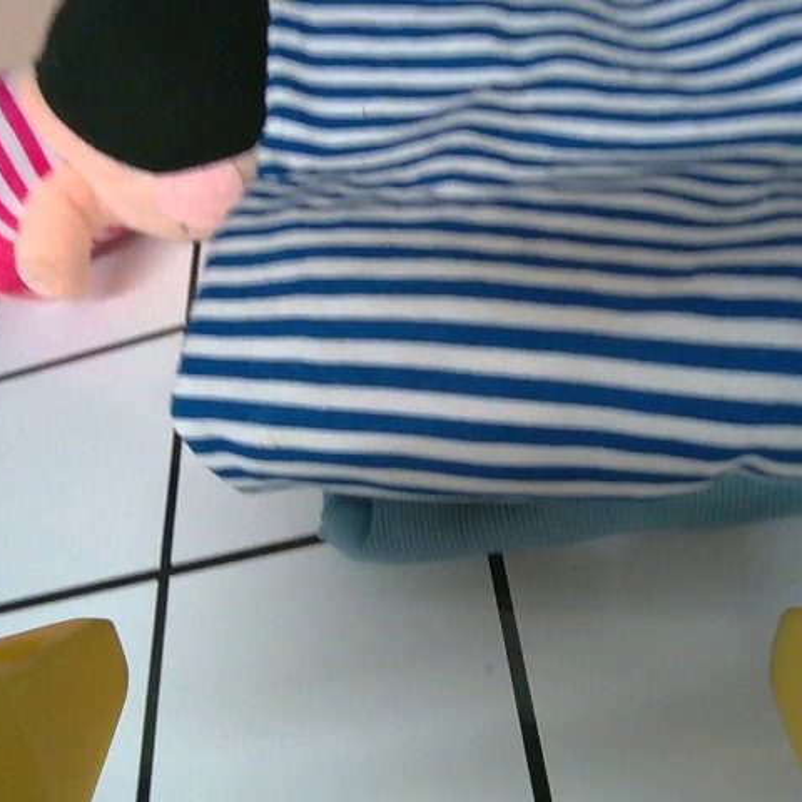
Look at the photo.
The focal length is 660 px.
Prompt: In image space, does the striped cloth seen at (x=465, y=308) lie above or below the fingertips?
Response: above

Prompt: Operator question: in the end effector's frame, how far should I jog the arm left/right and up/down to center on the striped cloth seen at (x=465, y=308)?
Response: 0.5 centimeters right; 2.9 centimeters up

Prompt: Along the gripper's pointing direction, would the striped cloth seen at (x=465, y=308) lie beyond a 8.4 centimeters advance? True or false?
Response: false

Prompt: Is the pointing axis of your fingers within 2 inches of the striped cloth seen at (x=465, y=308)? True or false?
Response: true

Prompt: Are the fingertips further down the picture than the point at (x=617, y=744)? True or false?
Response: false

